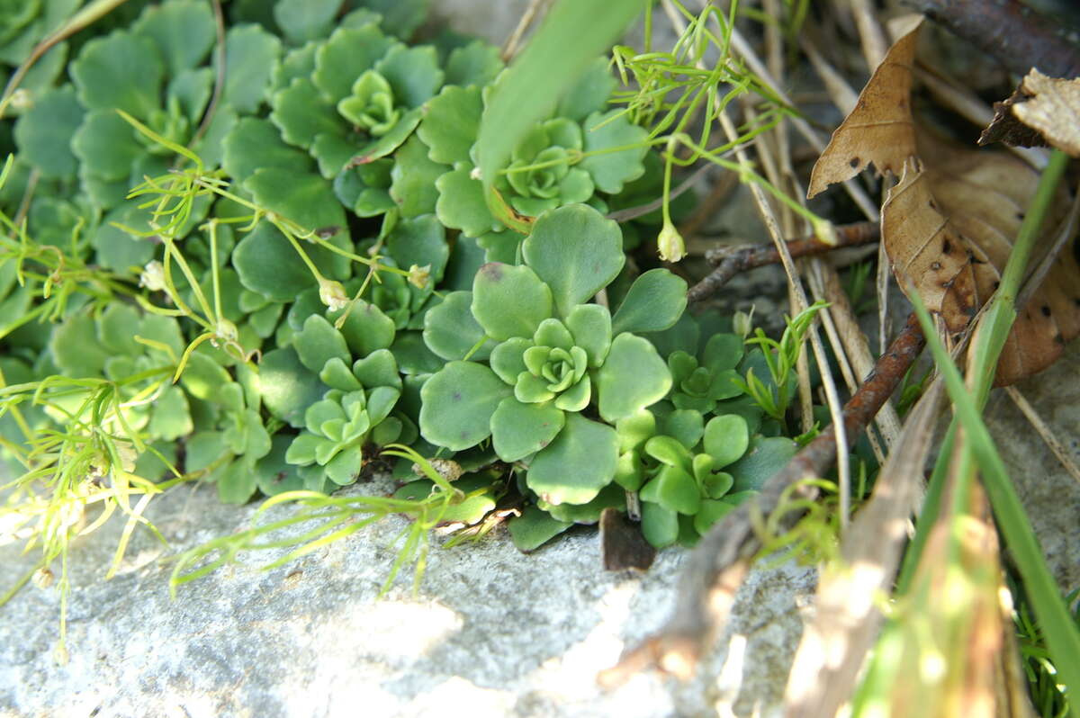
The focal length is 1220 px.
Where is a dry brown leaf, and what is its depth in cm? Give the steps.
Position in the image: (874, 123)
Edges: (811, 196), (922, 23)
Span in pixels = √((922 - 811)² + (196 - 23)²) = 206 px
Actual span ≈ 3.0 cm
Distance = focal length × actual span / span in pixels = 1220 × 3.0 / 206 = 17.8 cm
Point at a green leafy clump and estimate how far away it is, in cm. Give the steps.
Position in the image: (545, 358)
Edges: (526, 484), (584, 205)
Span in pixels = √((584 - 526)² + (484 - 205)²) = 285 px
Actual span ≈ 4.0 cm
Distance = focal length × actual span / span in pixels = 1220 × 4.0 / 285 = 17.1 cm
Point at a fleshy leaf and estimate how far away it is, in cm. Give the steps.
Position in the image: (573, 254)
Edges: (569, 206), (580, 303)
Span in pixels = √((580 - 569)² + (303 - 206)²) = 98 px
Actual span ≈ 1.4 cm
Distance = focal length × actual span / span in pixels = 1220 × 1.4 / 98 = 17.4 cm
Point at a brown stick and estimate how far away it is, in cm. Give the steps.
Position in the image: (743, 538)
Edges: (607, 686), (918, 324)
Span in pixels = √((918 - 607)² + (686 - 324)²) = 477 px
Actual span ≈ 5.5 cm
Distance = focal length × actual span / span in pixels = 1220 × 5.5 / 477 = 14.1 cm
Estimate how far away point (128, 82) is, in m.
0.22
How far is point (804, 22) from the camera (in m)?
0.23
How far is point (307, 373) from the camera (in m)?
0.19
